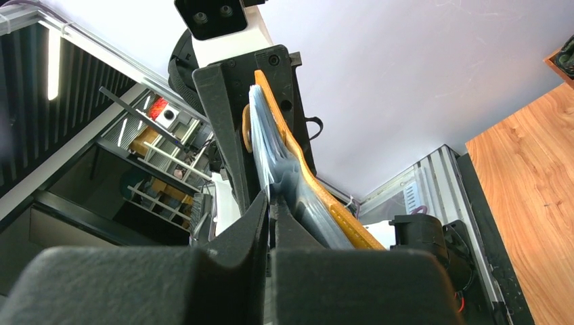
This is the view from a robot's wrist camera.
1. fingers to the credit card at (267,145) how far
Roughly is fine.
3 cm
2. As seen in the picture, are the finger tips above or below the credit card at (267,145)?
below
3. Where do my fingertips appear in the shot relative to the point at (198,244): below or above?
above
